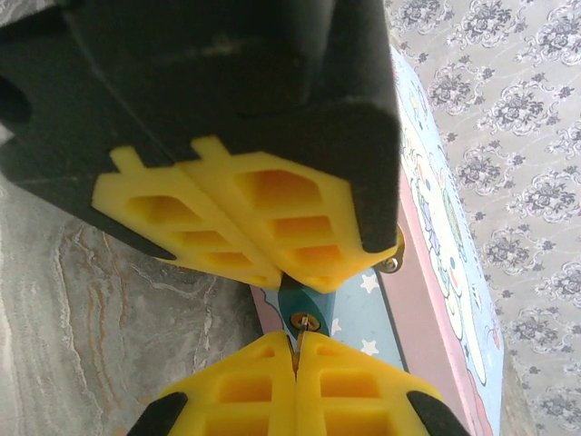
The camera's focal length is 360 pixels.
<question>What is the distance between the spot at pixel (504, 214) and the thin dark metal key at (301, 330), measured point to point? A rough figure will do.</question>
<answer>0.43 metres</answer>
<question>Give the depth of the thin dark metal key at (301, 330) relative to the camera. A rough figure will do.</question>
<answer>0.09 metres</answer>
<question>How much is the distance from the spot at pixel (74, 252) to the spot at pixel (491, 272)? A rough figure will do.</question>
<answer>0.48 metres</answer>
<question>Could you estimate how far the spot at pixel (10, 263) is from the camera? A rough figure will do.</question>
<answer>0.11 metres</answer>
